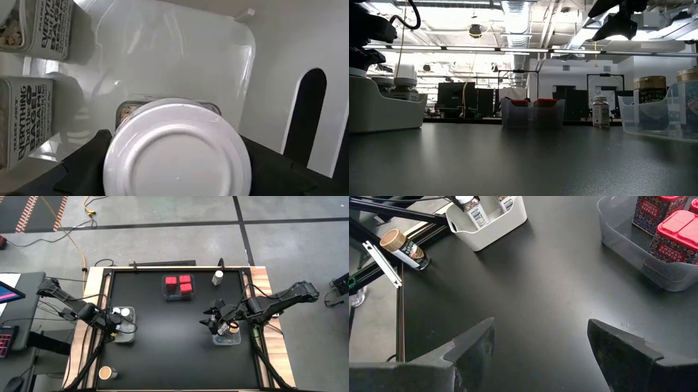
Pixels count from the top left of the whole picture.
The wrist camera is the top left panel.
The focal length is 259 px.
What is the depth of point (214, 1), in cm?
16.3
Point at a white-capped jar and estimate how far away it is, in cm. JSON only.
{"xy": [176, 167], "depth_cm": 7.4}
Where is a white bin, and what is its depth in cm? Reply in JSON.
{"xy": [331, 24], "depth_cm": 11.8}
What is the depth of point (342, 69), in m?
0.113
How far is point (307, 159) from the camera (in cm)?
12.5
